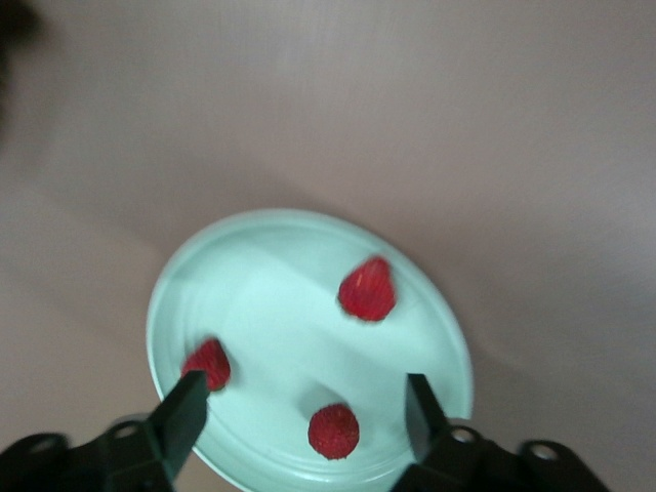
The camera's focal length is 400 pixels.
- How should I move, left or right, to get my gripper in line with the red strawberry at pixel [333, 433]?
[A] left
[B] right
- B
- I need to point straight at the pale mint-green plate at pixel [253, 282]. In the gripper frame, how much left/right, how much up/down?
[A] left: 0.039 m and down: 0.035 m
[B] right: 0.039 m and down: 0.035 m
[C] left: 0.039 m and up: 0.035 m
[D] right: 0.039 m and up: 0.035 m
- C
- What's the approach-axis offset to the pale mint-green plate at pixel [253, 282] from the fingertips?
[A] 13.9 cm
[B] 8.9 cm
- B
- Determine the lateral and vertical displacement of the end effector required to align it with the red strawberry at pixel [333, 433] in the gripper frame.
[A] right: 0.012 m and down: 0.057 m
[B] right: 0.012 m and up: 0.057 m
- A
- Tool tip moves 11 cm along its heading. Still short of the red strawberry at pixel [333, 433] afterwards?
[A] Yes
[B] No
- B
